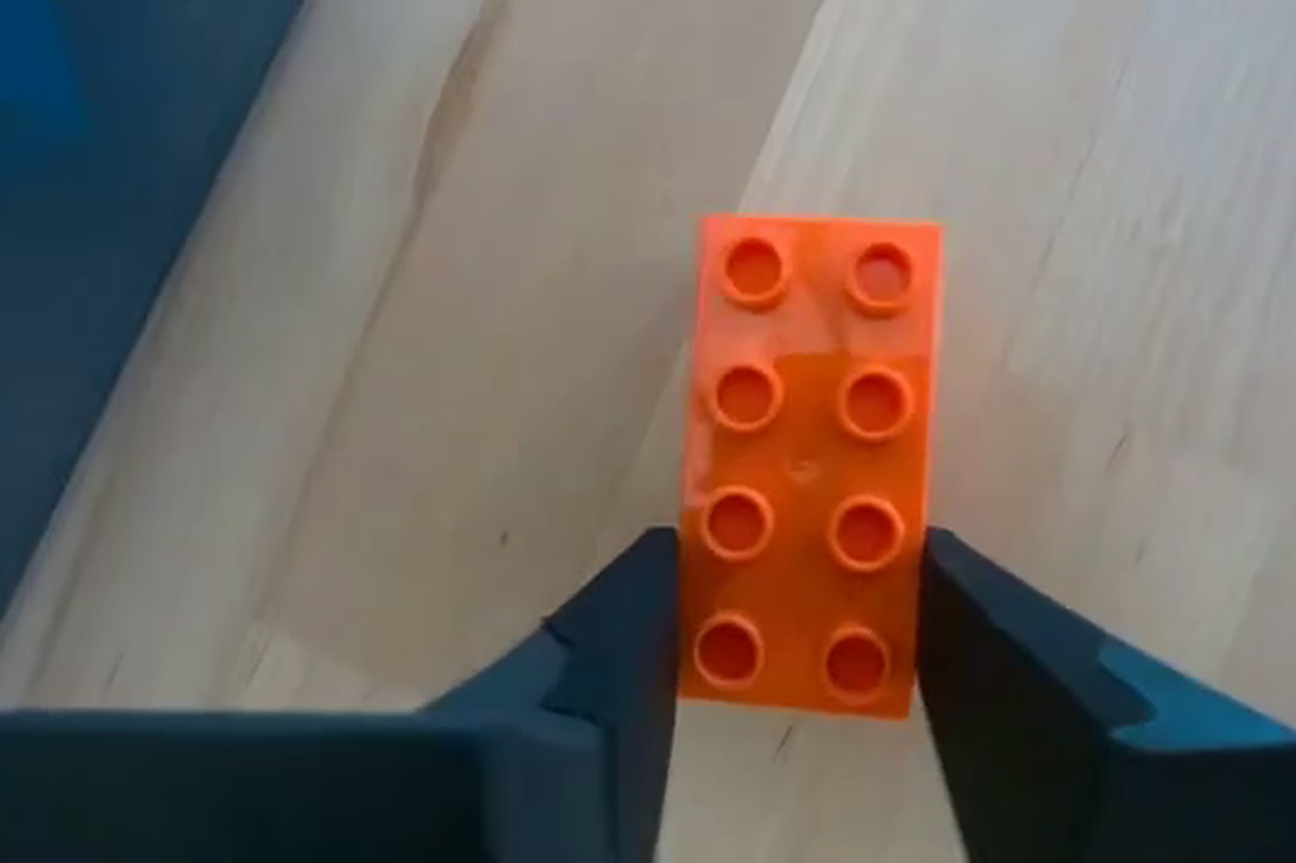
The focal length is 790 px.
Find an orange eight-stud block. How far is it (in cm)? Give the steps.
Position in the image: (815, 460)
Endpoints: (790, 708), (823, 217)
Span in pixels = √((823 − 790)² + (708 − 217)²) = 492 px
Real span ≈ 6.2 cm
Distance = focal length × real span ÷ span in pixels = 790 × 6.2 ÷ 492 = 10.0 cm
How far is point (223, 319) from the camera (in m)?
0.13
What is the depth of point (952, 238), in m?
0.12
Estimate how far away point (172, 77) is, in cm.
11.2
